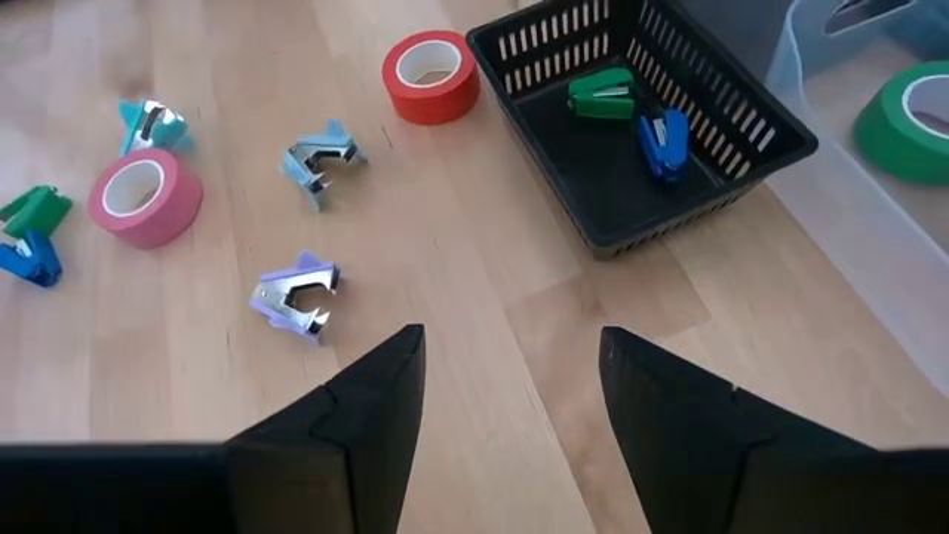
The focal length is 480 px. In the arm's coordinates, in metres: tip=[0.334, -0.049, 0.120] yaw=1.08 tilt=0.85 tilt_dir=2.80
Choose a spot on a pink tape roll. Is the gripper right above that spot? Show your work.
Pink tape roll: pixel (146, 193)
Going straight down, the gripper lands at: (542, 433)
Error right in the picture ≈ -0.248 m
Error up in the picture ≈ 0.151 m
Picture right, in the arm's axes = (cos(yaw), sin(yaw)) = (cos(1.08), sin(1.08)) = (0.471, 0.882)
Picture up, in the arm's axes = (-sin(yaw), cos(yaw)) = (-0.882, 0.471)
Move = error right × picture right + error up × picture up = -0.248 × (0.471, 0.882) + 0.151 × (-0.882, 0.471) = (-0.250, -0.148) m
Goal = tip + move = (0.334, -0.049) + (-0.250, -0.148) = (0.084, -0.197) m
Length of the move = √((-0.250)² + (-0.148)²) = 0.291 m
Lined up (within 0.02 m)? 0.291 ≥ 0.02, so no
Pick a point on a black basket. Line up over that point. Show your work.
Black basket: pixel (561, 39)
Going straight down, the gripper lands at: (542, 433)
Error right in the picture ≈ 0.027 m
Error up in the picture ≈ 0.224 m
Picture right, in the arm's axes = (cos(yaw), sin(yaw)) = (cos(1.08), sin(1.08)) = (0.471, 0.882)
Picture up, in the arm's axes = (-sin(yaw), cos(yaw)) = (-0.882, 0.471)
Move = error right × picture right + error up × picture up = 0.027 × (0.471, 0.882) + 0.224 × (-0.882, 0.471) = (-0.185, 0.129) m
Goal = tip + move = (0.334, -0.049) + (-0.185, 0.129) = (0.149, 0.080) m
Length of the move = √((-0.185)² + 0.129²) = 0.226 m
Lined up already (within 0.02 m)? 0.226 ≥ 0.02, so no
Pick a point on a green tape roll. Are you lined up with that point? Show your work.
Green tape roll: pixel (900, 128)
Going straight down, the gripper lands at: (542, 433)
Error right in the picture ≈ 0.188 m
Error up in the picture ≈ 0.139 m
Picture right, in the arm's axes = (cos(yaw), sin(yaw)) = (cos(1.08), sin(1.08)) = (0.471, 0.882)
Picture up, in the arm's axes = (-sin(yaw), cos(yaw)) = (-0.882, 0.471)
Move = error right × picture right + error up × picture up = 0.188 × (0.471, 0.882) + 0.139 × (-0.882, 0.471) = (-0.034, 0.231) m
Goal = tip + move = (0.334, -0.049) + (-0.034, 0.231) = (0.300, 0.182) m
Length of the move = √((-0.034)² + 0.231²) = 0.233 m
Lined up (within 0.02 m)? 0.233 ≥ 0.02, so no
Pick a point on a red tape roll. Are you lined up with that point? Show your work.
Red tape roll: pixel (433, 54)
Going straight down, the gripper lands at: (542, 433)
Error right in the picture ≈ -0.058 m
Error up in the picture ≈ 0.243 m
Picture right, in the arm's axes = (cos(yaw), sin(yaw)) = (cos(1.08), sin(1.08)) = (0.471, 0.882)
Picture up, in the arm's axes = (-sin(yaw), cos(yaw)) = (-0.882, 0.471)
Move = error right × picture right + error up × picture up = -0.058 × (0.471, 0.882) + 0.243 × (-0.882, 0.471) = (-0.242, 0.063) m
Goal = tip + move = (0.334, -0.049) + (-0.242, 0.063) = (0.092, 0.014) m
Length of the move = √((-0.242)² + 0.063²) = 0.250 m
Lined up (within 0.02 m)? 0.250 ≥ 0.02, so no
